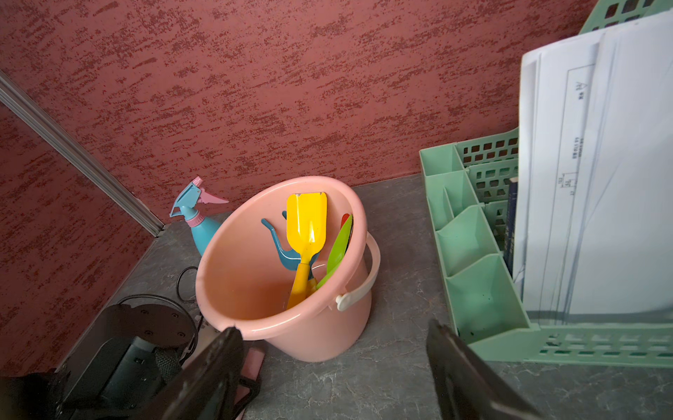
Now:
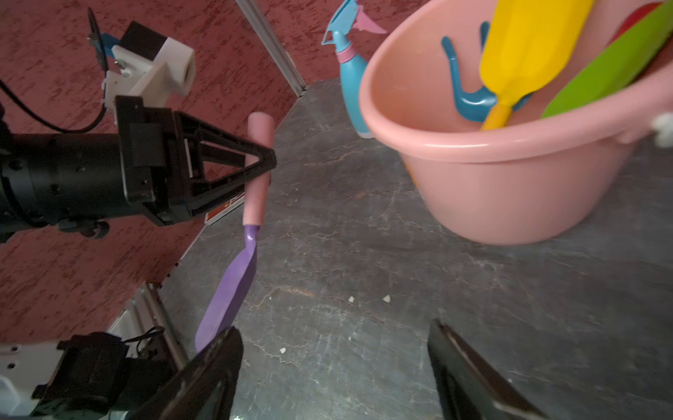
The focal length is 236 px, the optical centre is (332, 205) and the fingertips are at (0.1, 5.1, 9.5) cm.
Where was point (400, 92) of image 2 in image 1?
[231, 270]
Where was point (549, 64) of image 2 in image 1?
[320, 238]
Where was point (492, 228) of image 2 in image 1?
[321, 351]
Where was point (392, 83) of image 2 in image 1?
[222, 268]
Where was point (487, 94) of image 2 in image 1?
[296, 254]
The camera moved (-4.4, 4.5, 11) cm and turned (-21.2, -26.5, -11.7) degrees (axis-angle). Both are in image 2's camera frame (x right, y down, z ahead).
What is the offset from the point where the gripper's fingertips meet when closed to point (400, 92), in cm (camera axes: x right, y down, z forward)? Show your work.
Match in image 1: (231, 270)
Lens distortion: small, but non-square pixels can throw off triangulation
Depth by eye ≈ 24.7 cm
Right of the camera ≈ 7.2 cm
Down from the camera ≈ -11.1 cm
From the fingertips = (right, down, depth) - fingertips = (7.2, -11.1, 24.7) - (0.1, 5.1, 9.5) = (7.1, -16.2, 15.2) cm
If I closed now, would that point be between the fingertips? no
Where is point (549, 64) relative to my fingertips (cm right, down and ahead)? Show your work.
Match in image 1: (320, 238)
Lens distortion: small
Without the rotation = (320, 238) rotated by (21.2, 26.5, 11.7) degrees = (439, 156)
Disparity in x = 439 - 549 = -110 px
Pixels from centre = 439 - 332 = 107 px
Depth = (focal length · move right - pixels from centre · move ahead) / disparity = (236 · (-4.4) - 107 · 11) / (-110) = (-1038.4 - 1177) / (-110) = -2215.4 / (-110) = 20.1 cm
Right of the camera ≈ 18.6 cm
Down from the camera ≈ -11.2 cm
From the fingertips = (right, down, depth) - fingertips = (18.6, -11.2, 20.1) - (0.1, 5.1, 9.5) = (18.5, -16.3, 10.6) cm
If I closed now, would that point be between the fingertips? no
